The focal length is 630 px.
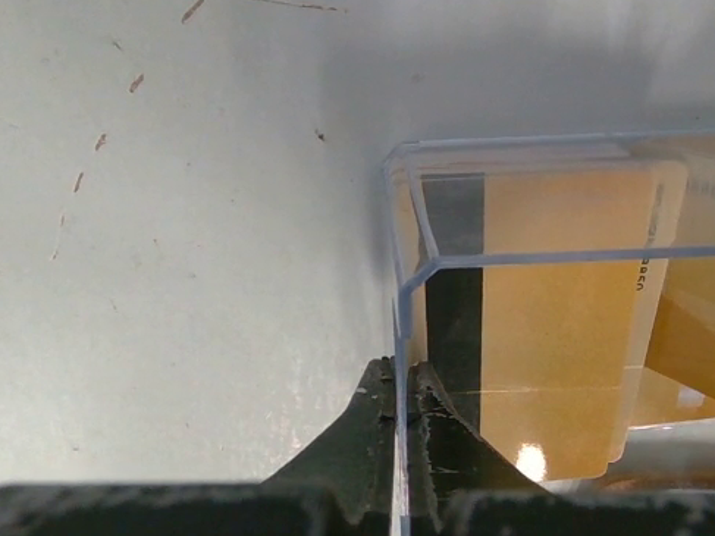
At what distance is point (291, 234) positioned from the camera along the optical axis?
153 millimetres

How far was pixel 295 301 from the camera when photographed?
162 millimetres

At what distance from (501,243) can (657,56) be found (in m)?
0.06

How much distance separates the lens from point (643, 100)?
0.461 ft

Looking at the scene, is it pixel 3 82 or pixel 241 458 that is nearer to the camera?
pixel 3 82

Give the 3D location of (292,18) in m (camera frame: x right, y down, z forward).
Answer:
(-0.013, -0.050, 0.132)

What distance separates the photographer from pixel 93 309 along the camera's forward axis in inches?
6.32

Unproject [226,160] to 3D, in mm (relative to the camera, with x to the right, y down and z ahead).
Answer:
(-29, -24, 145)

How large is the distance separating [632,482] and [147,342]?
0.494 ft

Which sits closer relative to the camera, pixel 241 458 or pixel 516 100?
pixel 516 100

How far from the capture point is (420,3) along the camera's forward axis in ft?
0.43

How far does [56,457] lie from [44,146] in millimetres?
90

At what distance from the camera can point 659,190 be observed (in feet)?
0.43

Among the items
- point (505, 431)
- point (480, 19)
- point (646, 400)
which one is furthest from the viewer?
point (646, 400)

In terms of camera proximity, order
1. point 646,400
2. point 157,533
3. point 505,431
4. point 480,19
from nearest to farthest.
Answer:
point 157,533 → point 480,19 → point 505,431 → point 646,400

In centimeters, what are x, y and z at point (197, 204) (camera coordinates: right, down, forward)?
(-3.6, -1.4, 14.9)

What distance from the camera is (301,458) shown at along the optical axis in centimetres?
9.1

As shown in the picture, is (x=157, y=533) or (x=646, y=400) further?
(x=646, y=400)

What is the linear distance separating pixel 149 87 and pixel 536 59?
3.24 inches

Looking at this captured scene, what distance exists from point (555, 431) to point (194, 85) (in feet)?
0.39

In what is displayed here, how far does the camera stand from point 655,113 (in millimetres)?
142

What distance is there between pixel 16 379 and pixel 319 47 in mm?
115

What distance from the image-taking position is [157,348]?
0.17m
